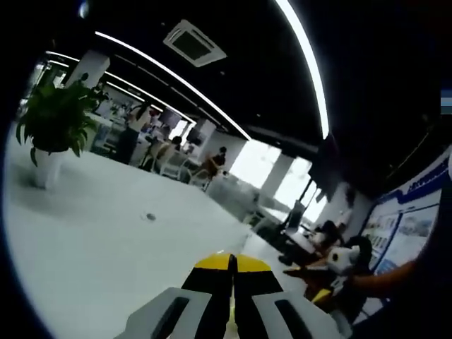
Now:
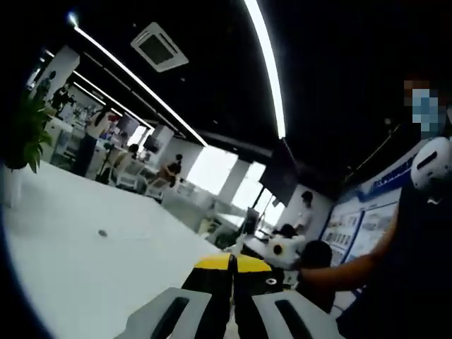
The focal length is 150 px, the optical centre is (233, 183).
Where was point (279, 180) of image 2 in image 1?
[326, 173]
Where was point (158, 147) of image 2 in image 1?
[201, 140]
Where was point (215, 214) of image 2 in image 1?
[258, 207]
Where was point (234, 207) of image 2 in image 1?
[277, 202]
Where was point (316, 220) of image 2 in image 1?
[355, 220]
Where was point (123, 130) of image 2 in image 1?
[166, 123]
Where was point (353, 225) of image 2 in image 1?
[390, 228]
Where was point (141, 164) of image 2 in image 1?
[185, 156]
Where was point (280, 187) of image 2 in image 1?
[327, 183]
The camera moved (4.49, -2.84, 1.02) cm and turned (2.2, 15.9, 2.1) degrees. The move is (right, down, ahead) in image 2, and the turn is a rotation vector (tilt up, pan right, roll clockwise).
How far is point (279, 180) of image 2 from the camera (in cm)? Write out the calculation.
In image 1: (326, 173)
Lens distortion: too large to triangulate
Depth by eye ≈ 107.2 cm
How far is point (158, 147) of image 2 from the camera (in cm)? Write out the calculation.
In image 1: (201, 140)
Lens distortion: too large to triangulate
Depth by eye ≈ 343.4 cm
